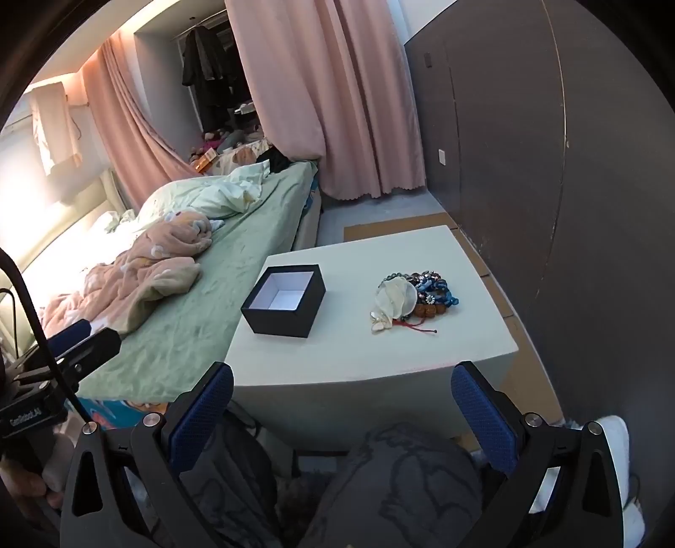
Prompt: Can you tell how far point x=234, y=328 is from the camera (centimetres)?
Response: About 45.3 centimeters.

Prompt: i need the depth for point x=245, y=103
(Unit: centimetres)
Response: The depth is 151.3 centimeters.

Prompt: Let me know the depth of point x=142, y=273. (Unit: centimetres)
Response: Roughly 62.3 centimeters from the viewpoint.

